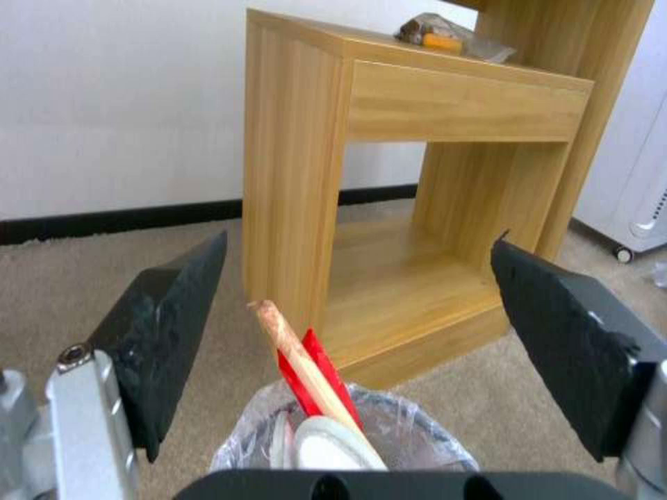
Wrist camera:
[request] Estimate the distance between the camera and the spot at pixel <507, 172>.
A) 154.6 cm B) 78.8 cm
[reply] B
[request] Any idea how far the spot at pixel <454, 359> is from the spot at pixel <595, 217>?
A) 66.3 cm B) 241.3 cm C) 156.8 cm D) 102.0 cm
[reply] D
[request] quick check: the spot at pixel <183, 36> or the spot at pixel <207, 222> closer to cam?
A) the spot at pixel <207, 222> B) the spot at pixel <183, 36>
[reply] B
[request] How much distance separates the camera from the spot at pixel <649, 67>?
A) 34.8 cm B) 63.5 cm C) 115.9 cm
[reply] C
[request] Between the spot at pixel <454, 359> and the spot at pixel <599, 192>, which is further from where the shot was taken?
A) the spot at pixel <454, 359> B) the spot at pixel <599, 192>
[reply] B
